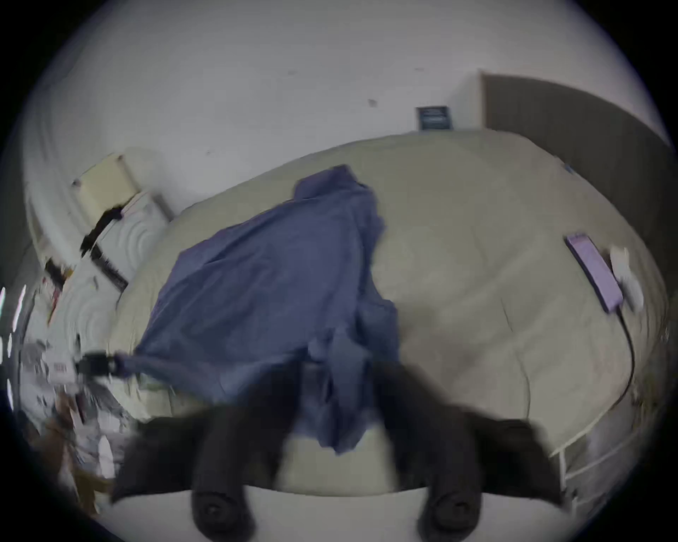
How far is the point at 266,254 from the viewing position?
0.357 metres

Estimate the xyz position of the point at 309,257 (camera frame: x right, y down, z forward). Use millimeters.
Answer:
(-46, -23, 312)

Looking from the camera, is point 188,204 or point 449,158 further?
point 188,204

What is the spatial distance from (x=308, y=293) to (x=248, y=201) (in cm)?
58.8

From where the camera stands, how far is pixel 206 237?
586 mm

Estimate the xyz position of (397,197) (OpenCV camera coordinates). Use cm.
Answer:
(12.5, -15.9, 40.1)

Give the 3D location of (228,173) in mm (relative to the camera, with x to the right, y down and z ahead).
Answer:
(-691, -613, 1036)

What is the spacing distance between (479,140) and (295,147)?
889 millimetres

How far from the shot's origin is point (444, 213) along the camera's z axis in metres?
0.327

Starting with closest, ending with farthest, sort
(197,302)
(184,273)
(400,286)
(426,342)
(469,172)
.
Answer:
(426,342) → (400,286) → (197,302) → (469,172) → (184,273)

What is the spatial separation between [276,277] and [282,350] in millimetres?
125

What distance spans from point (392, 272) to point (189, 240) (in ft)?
2.538

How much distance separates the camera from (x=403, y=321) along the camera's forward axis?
0.229 m

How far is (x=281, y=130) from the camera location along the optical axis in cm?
86.8

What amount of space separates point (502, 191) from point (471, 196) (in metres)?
0.084

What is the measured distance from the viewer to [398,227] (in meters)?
0.338

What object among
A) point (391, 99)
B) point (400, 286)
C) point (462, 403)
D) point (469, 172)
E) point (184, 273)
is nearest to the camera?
point (462, 403)

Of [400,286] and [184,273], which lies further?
[184,273]

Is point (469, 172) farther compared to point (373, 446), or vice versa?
point (469, 172)

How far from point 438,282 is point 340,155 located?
2.317 ft

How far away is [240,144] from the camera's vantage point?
91.1 centimetres

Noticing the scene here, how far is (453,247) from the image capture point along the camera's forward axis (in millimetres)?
275

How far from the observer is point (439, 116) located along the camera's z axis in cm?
76.0
